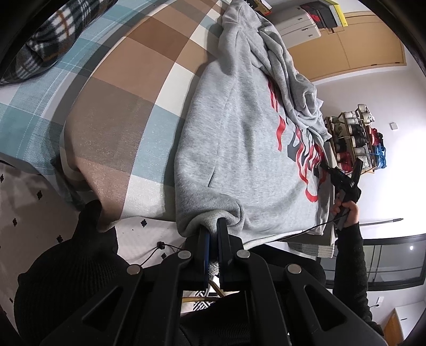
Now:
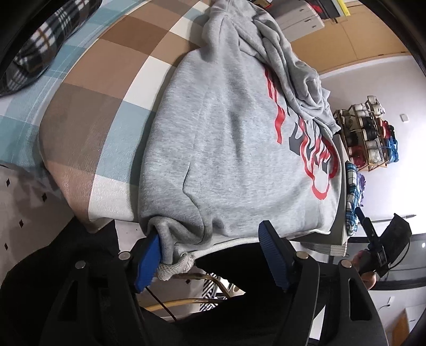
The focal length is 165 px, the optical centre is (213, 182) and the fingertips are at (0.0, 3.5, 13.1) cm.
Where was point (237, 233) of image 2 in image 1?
[254, 225]
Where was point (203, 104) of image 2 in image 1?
[223, 114]
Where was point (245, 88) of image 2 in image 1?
[255, 101]
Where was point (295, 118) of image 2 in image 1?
[292, 127]
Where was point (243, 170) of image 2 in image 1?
[253, 174]
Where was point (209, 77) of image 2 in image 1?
[229, 89]
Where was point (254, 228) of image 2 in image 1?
[266, 222]
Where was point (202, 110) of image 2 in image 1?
[222, 120]
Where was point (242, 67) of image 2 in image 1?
[253, 80]
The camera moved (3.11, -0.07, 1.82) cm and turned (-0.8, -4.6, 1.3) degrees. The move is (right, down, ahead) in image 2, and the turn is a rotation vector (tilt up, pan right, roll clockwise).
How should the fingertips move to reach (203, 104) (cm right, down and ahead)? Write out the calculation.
Match in image 1: (223, 114)
Lens distortion: small
Corrected for the turn = (223, 114) rotated by (0.8, 4.6, -1.3) degrees = (235, 110)
Shift in x = 235 − 203 = 32 px
Pixels from centre = 235 − 213 = 22 px
Depth = (focal length × move right − pixels from centre × move ahead) / shift = (165 × 3.11 − 22 × 1.82) / 32 = (513.15 − 40.04) / 32 = 473.11 / 32 = 14.8 cm
Right of the camera ≈ -1.0 cm
Down from the camera ≈ -7.6 cm
From the fingertips = (right, down, depth) − fingertips = (-1.0, -7.6, 14.8) − (0.0, 3.5, 13.1) = (-1.0, -11.1, 1.7) cm
Between the fingers? no
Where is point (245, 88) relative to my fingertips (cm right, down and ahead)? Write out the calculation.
Match in image 1: (255, 101)
Lens distortion: noticeable, but triangulation still works here
Corrected for the turn = (255, 101) rotated by (0.8, 4.6, -1.3) degrees = (268, 95)
Shift in x = 268 − 245 = 23 px
Pixels from centre = 268 − 213 = 55 px
Depth = (focal length × move right − pixels from centre × move ahead) / shift = (165 × 3.11 − 55 × 1.82) / 23 = (513.15 − 100.1) / 23 = 413.05 / 23 = 18.0 cm
Right of the camera ≈ 4.0 cm
Down from the camera ≈ -11.7 cm
From the fingertips = (right, down, depth) − fingertips = (4.0, -11.7, 18.0) − (0.0, 3.5, 13.1) = (4.0, -15.2, 4.9) cm
Between the fingers? no
